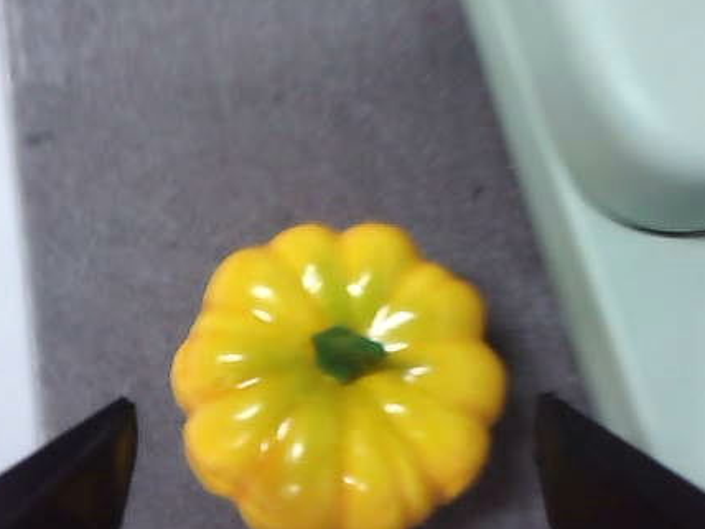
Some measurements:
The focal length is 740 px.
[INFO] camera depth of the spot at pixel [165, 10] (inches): 10
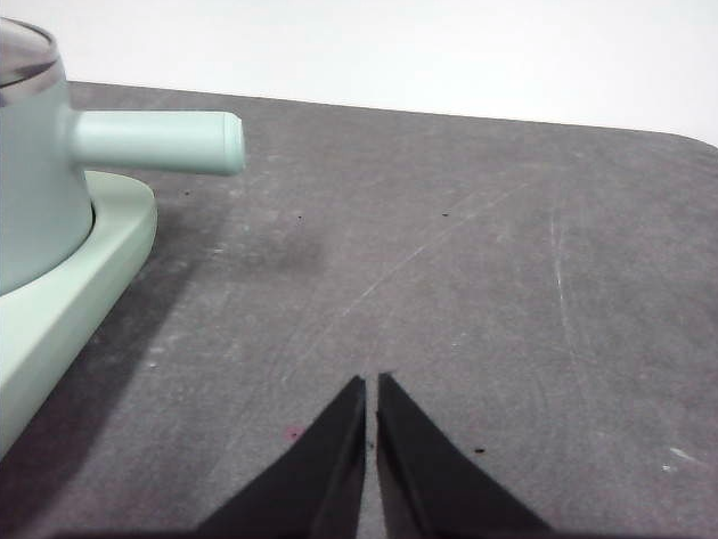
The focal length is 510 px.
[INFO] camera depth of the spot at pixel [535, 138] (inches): 25
